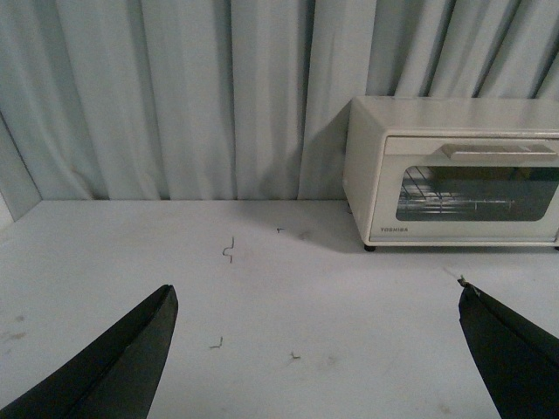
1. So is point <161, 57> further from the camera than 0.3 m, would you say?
Yes.
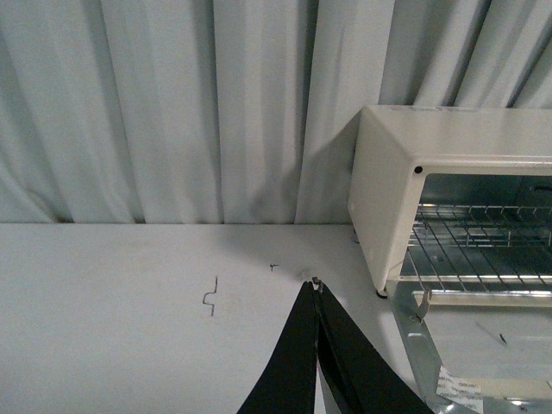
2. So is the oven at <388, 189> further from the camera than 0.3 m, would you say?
Yes.
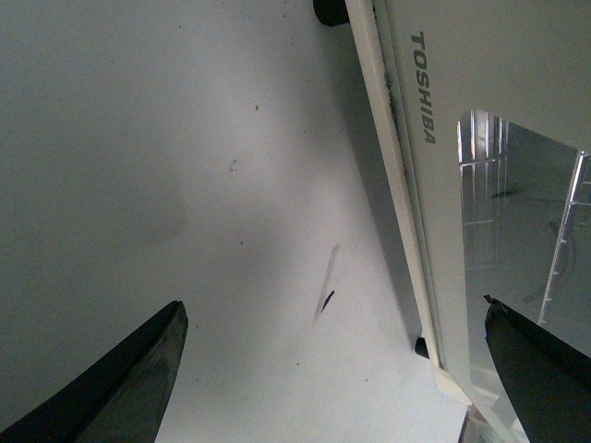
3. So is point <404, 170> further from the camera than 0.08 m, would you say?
Yes.
